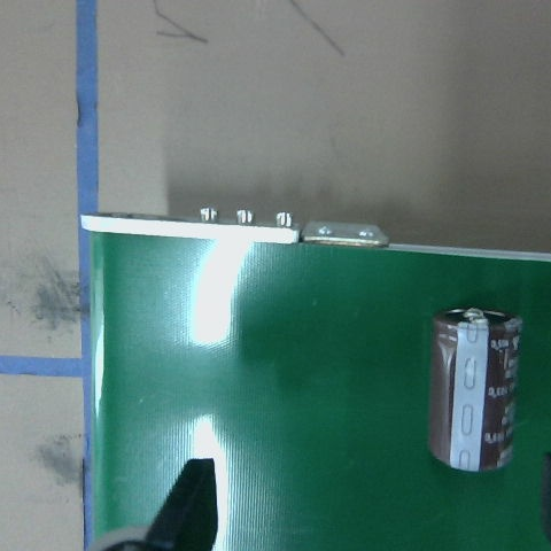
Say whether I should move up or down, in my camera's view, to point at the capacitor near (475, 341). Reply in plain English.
The answer is up.

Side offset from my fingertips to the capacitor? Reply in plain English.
Just about 0.040 m right.

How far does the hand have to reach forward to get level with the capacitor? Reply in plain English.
The capacitor is 0.036 m ahead.

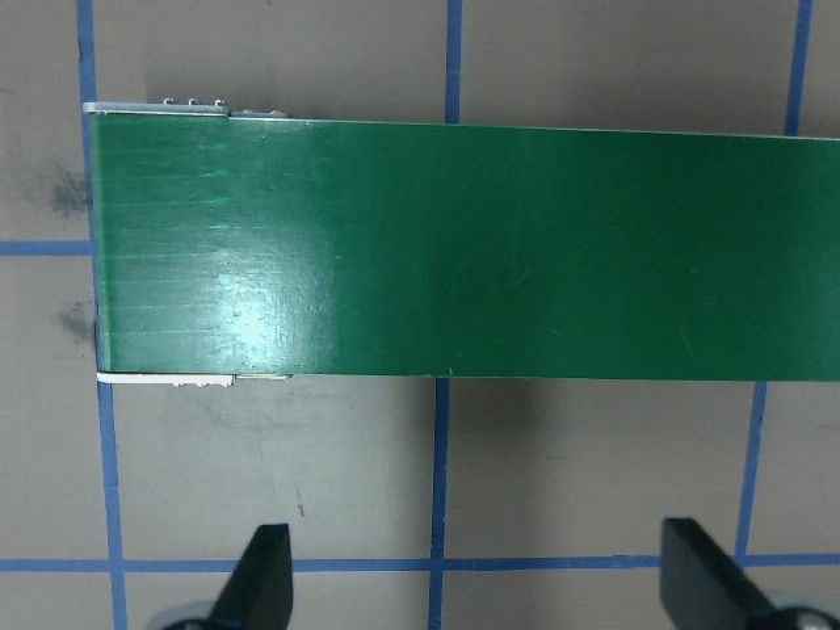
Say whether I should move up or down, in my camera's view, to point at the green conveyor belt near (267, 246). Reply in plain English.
The answer is up.

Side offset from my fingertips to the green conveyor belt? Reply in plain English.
Just about 0.105 m left.

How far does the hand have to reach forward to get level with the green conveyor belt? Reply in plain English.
The green conveyor belt is 0.208 m ahead.

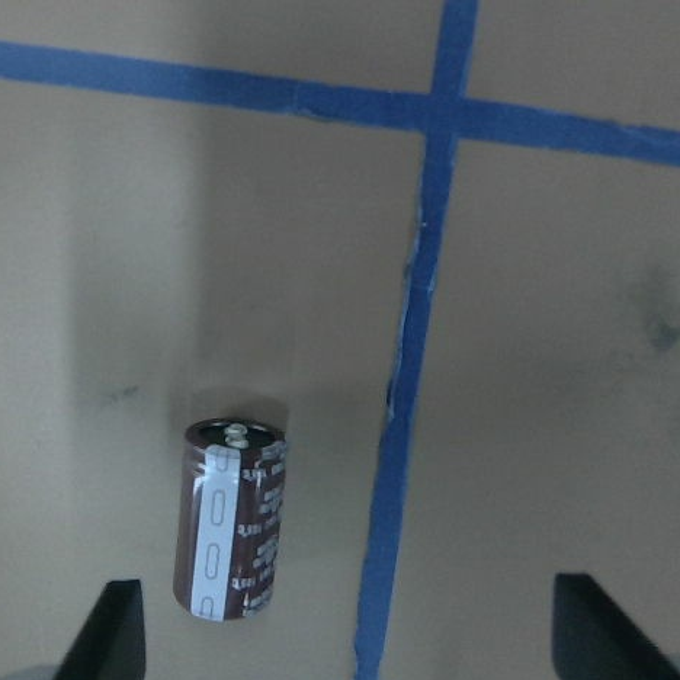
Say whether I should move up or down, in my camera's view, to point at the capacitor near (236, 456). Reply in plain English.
The answer is up.

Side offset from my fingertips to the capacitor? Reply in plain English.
Just about 0.027 m left.

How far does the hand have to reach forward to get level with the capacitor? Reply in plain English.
The capacitor is 0.021 m ahead.

